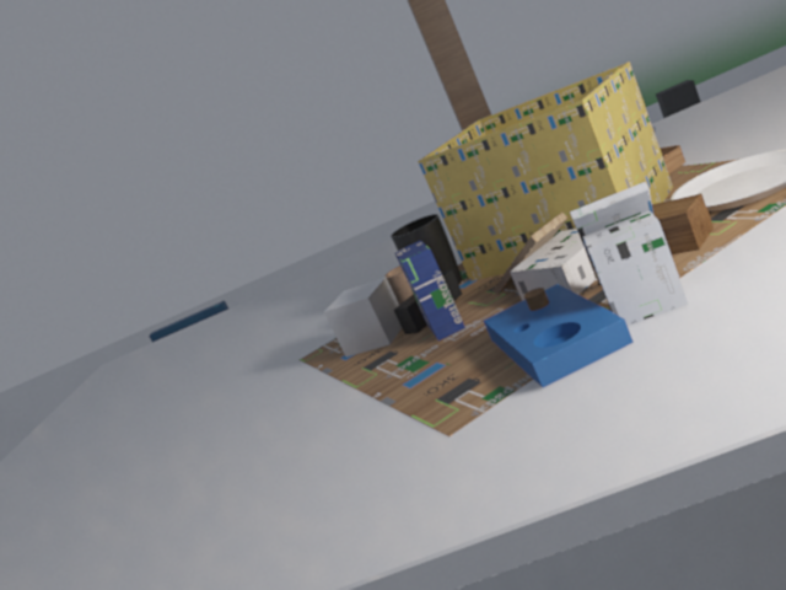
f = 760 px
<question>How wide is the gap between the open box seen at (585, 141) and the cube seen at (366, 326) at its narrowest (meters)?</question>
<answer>0.101 m</answer>
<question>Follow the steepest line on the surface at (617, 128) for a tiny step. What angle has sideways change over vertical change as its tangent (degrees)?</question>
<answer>0°</answer>
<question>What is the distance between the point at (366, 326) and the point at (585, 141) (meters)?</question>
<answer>0.310 m</answer>
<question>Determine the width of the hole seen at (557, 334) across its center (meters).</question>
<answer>0.041 m</answer>
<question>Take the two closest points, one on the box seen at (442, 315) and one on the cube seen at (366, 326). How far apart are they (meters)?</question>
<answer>0.044 m</answer>
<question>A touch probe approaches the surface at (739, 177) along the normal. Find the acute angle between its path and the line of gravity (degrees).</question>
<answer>2°</answer>
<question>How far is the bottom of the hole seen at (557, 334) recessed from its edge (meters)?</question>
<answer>0.012 m</answer>
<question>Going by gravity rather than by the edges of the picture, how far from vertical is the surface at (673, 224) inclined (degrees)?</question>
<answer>0°</answer>
